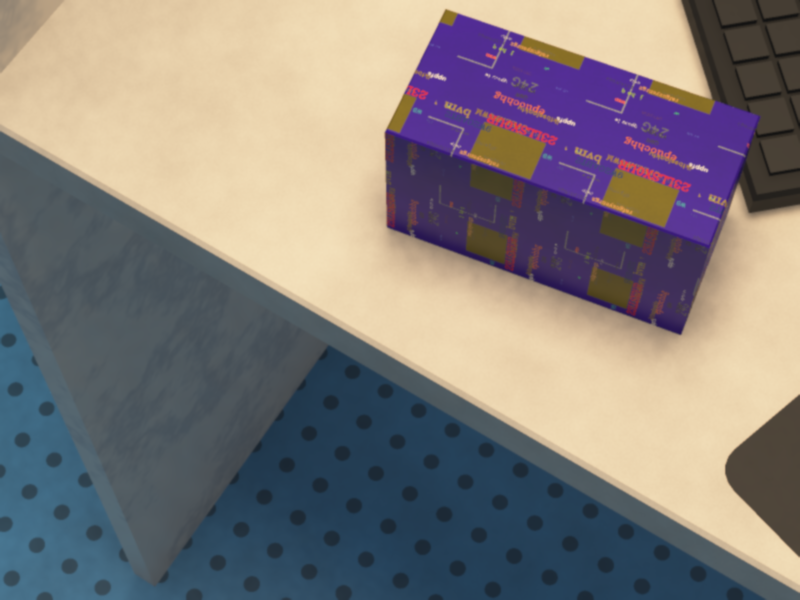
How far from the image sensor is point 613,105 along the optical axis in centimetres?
68.4

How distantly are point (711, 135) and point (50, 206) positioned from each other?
36.7cm

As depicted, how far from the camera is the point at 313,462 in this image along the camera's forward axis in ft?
4.698

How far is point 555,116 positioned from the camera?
682 mm

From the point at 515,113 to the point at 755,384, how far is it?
0.492 ft

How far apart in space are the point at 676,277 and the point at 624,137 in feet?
0.191

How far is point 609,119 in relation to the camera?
2.235ft

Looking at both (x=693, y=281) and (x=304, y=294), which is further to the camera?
(x=304, y=294)

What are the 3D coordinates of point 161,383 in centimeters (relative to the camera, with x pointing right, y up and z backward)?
(-15.8, -5.5, -116.8)

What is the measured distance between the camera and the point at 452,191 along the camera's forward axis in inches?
27.51

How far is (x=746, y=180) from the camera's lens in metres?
0.745

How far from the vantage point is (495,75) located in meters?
0.690

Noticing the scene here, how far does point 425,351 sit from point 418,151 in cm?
8.9

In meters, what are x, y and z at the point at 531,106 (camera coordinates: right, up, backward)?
(0.051, 0.075, -0.684)

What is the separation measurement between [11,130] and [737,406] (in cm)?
33.3

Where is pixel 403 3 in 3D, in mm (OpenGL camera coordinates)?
(2, 135, -801)

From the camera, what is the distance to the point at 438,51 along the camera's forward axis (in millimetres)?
696

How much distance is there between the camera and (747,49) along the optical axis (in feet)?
2.520

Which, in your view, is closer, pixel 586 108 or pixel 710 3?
pixel 586 108

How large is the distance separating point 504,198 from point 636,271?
2.37 inches
